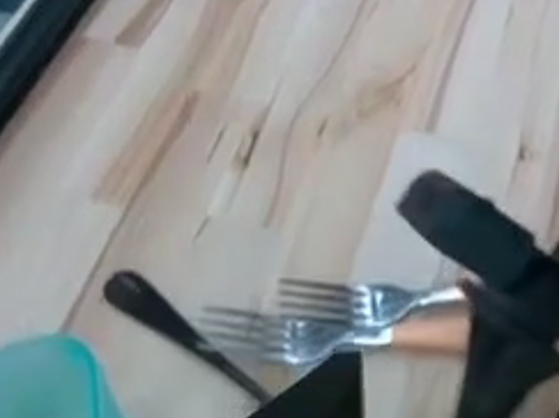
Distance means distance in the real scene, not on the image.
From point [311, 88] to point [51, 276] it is 18.5cm.
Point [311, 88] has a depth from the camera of 47.0cm.
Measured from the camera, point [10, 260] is 42.6cm away.
